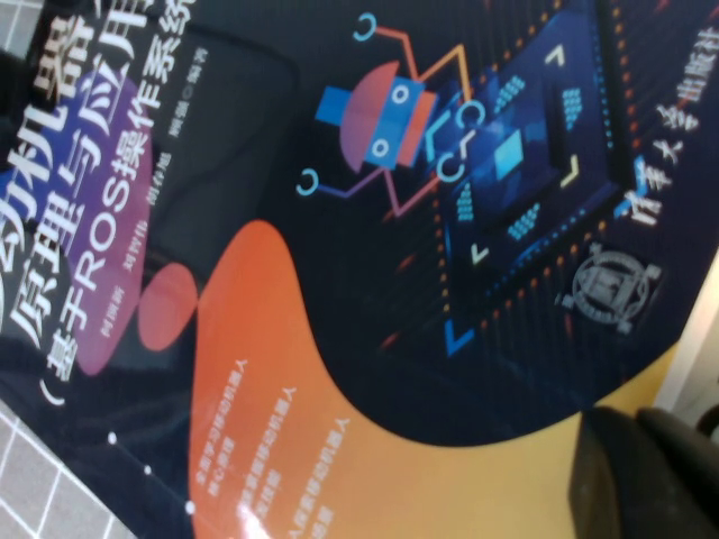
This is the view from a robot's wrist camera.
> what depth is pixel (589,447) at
4.4 in
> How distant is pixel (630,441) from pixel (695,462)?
0.4 in
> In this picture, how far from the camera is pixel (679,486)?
3.6 in
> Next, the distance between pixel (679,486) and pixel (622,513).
0.4 in
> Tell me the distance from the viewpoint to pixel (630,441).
4.1 in
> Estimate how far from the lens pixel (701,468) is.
3.7 in
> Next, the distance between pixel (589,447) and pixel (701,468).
0.7 in
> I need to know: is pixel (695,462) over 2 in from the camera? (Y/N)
Y
